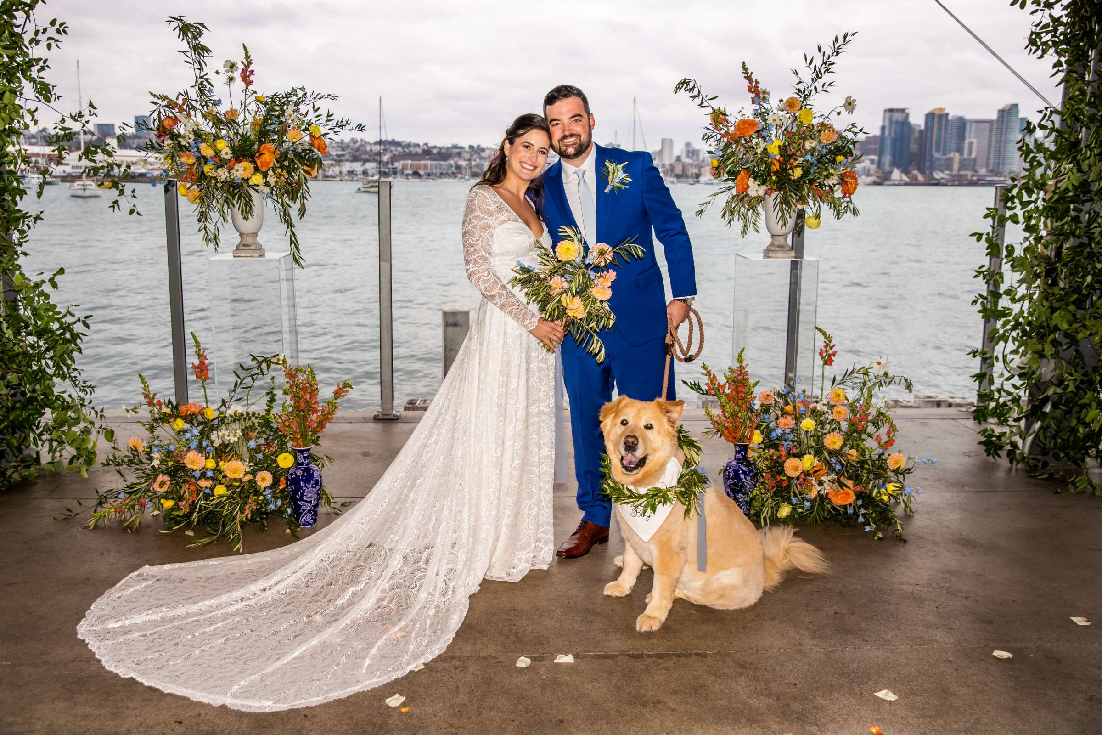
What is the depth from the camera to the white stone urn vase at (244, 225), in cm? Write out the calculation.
Edge pixels: (251, 189), (252, 257)
Physical span across the view ≈ 34.5 cm
Span in pixels = √((252 − 251)² + (257 − 189)²) = 68 px
Focal length ≈ 810 px
Distance = focal length × physical span ÷ span in pixels = 810 × 34.5 ÷ 68 = 411.0 cm
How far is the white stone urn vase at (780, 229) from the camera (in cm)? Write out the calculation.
Edge pixels: (770, 195), (770, 258)
Physical span across the view ≈ 33.8 cm
Span in pixels = 258 − 195 = 63 px
Distance = focal length × physical span ÷ span in pixels = 810 × 33.8 ÷ 63 = 434.6 cm
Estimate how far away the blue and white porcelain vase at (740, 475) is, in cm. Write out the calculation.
Edge pixels: (744, 443), (744, 514)
Physical span across the view ≈ 33.6 cm
Span in pixels = 514 − 443 = 71 px
Distance = focal length × physical span ÷ span in pixels = 810 × 33.6 ÷ 71 = 383.3 cm
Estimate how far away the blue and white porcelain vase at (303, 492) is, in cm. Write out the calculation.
Edge pixels: (303, 447), (303, 527)
Physical span across the view ≈ 35.4 cm
Span in pixels = 527 − 447 = 80 px
Distance = focal length × physical span ÷ span in pixels = 810 × 35.4 ÷ 80 = 358.4 cm
